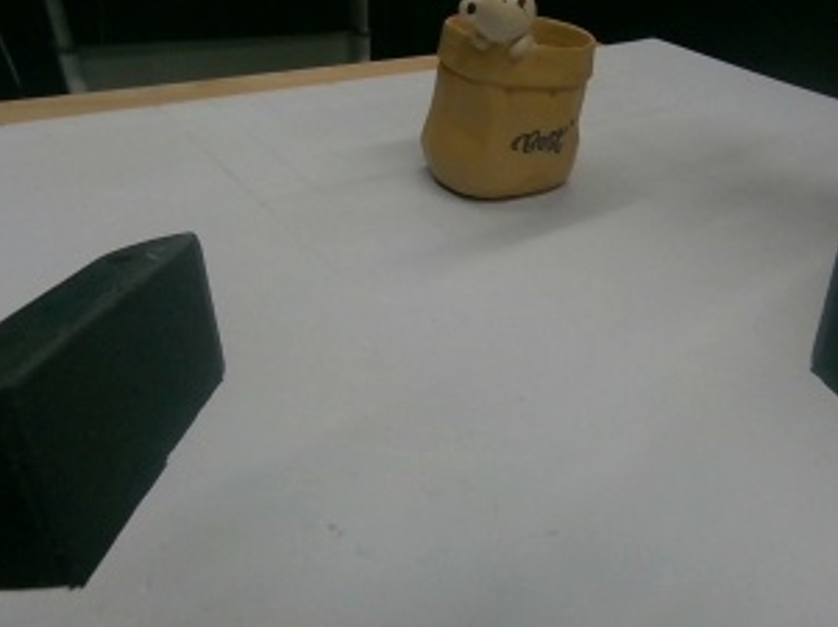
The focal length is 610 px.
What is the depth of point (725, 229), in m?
0.320
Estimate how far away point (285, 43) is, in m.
1.694
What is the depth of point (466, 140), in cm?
29.7
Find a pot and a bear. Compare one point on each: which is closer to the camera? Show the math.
Pot: at (505, 104), depth ≈ 28.5 cm
Bear: at (502, 4), depth ≈ 25.5 cm
Comparison: 25.5 < 28.5
Answer: bear
